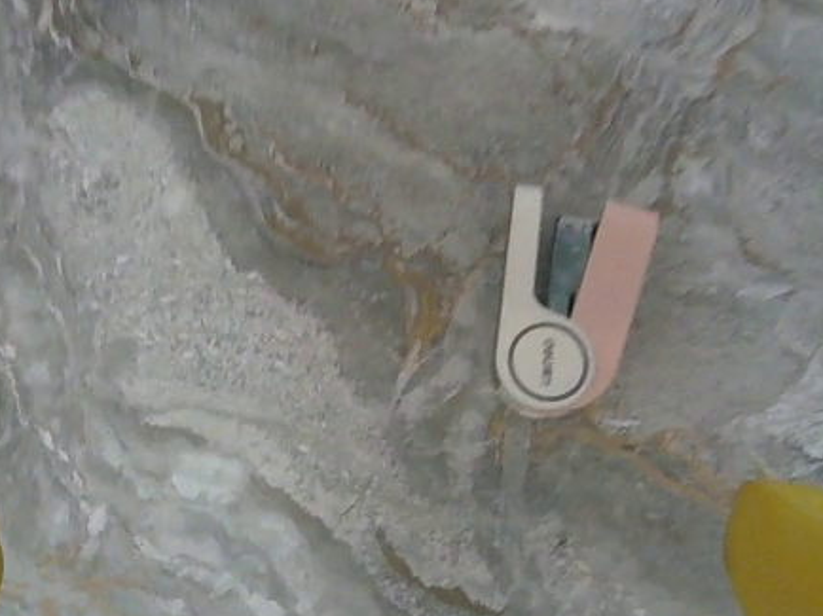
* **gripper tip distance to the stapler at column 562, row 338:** 11.8cm
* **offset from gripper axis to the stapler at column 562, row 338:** right: 5.5cm, down: 3.6cm
